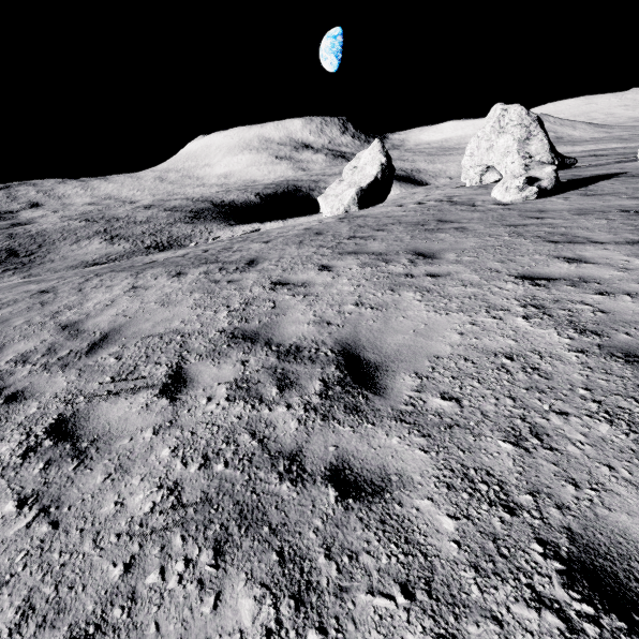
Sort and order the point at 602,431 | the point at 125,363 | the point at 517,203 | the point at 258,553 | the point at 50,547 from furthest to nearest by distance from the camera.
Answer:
the point at 517,203
the point at 125,363
the point at 602,431
the point at 50,547
the point at 258,553

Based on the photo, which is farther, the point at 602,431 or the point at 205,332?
the point at 205,332

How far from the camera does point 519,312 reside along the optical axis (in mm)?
3919

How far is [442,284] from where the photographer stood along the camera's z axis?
5097mm

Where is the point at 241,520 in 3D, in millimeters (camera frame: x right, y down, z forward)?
(-465, 1205, 2034)

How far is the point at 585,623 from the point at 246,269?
761cm

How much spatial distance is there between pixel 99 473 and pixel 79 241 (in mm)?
93060

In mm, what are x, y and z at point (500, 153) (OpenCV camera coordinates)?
(14044, -12860, 26928)

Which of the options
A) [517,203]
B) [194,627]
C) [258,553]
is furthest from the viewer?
[517,203]

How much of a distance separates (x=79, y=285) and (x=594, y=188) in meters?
16.9

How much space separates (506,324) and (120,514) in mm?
3847

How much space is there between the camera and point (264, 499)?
7.06 feet

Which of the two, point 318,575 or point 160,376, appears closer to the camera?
point 318,575

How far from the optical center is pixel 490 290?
4627 mm

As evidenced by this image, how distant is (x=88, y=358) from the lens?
4693 millimetres

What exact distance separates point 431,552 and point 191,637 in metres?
1.19

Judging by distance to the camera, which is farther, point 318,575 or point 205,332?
point 205,332

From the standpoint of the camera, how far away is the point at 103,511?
2239mm

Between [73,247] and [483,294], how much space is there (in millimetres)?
88944

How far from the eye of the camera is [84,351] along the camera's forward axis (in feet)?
16.3

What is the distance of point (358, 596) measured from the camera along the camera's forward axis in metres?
1.58

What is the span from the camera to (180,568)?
71.6 inches

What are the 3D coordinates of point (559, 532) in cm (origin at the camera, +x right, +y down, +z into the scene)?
(120, 107, 171)
